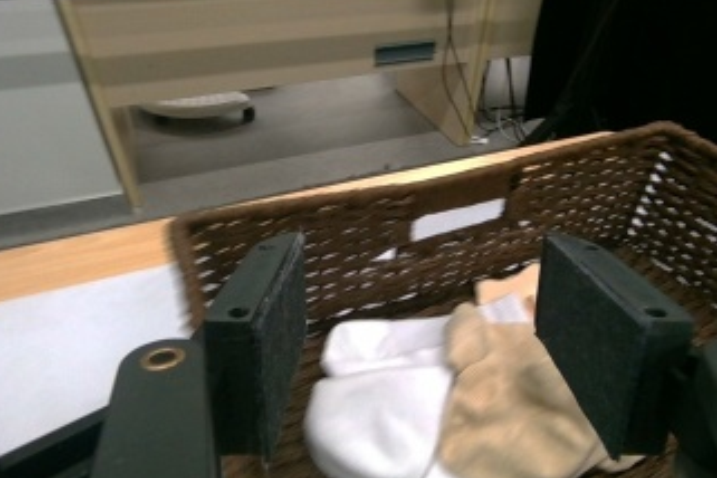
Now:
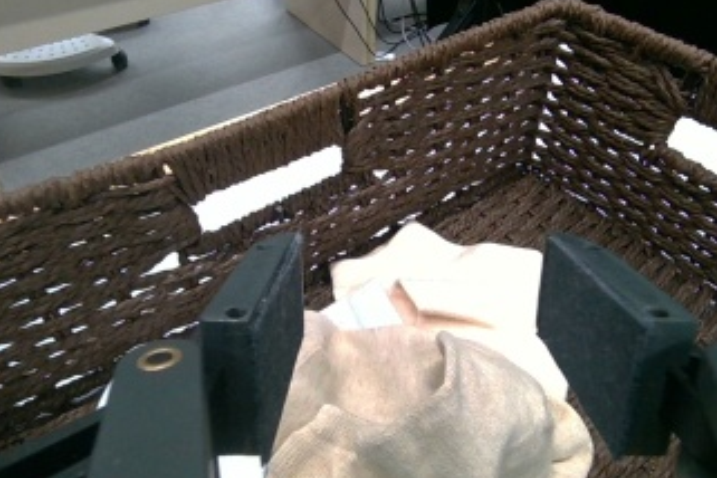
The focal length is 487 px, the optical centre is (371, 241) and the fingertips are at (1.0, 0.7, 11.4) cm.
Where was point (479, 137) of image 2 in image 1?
[593, 210]
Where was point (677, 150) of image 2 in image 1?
out of view
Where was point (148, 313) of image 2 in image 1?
[366, 286]
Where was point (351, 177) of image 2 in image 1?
[506, 222]
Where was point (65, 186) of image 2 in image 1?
[359, 195]
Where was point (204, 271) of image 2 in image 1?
[406, 265]
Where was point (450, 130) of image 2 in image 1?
[574, 201]
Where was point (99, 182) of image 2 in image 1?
[375, 195]
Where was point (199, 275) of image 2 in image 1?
[402, 267]
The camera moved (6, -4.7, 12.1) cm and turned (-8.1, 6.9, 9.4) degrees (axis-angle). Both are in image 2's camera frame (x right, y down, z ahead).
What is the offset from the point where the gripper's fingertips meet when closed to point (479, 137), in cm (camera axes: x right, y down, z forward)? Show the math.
Same point in image 1: (593, 210)
Lens distortion: small
Corrected for the turn = (593, 210) rotated by (8.1, -6.9, -9.4) degrees = (517, 112)
Shift in x = 517 − 479 = 38 px
Pixels from centre = 517 − 371 = 146 px
Depth = (focal length × move right − pixels from centre × move ahead) / shift = (487 × 6 − 146 × 12.1) / 38 = (2922 − 1766.6) / 38 = 1155.4 / 38 = 30.4 cm
Right of the camera = (x − centre x) × depth / focal length = (479 − 371) × 30.4 / 487 = 6.7 cm
Down from the camera = (y − centre y) × depth / focal length = (137 − 241) × 30.4 / 487 = -6.5 cm
Offset = (right, down, depth) − fingertips = (6.7, -6.5, 30.4) − (1.0, 0.7, 11.4) = (5.7, -7.2, 19.0) cm
Between the fingers? no
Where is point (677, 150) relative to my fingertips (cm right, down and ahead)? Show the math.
Same point in image 1: out of view, so can't triangulate
Estimated depth ≈ 25.1 cm
Right of the camera ≈ 16.0 cm
Down from the camera ≈ -4.7 cm
Offset = (right, down, depth) − fingertips = (16.0, -4.7, 25.1) − (1.0, 0.7, 11.4) = (15.0, -5.4, 13.7) cm
Between the fingers? no
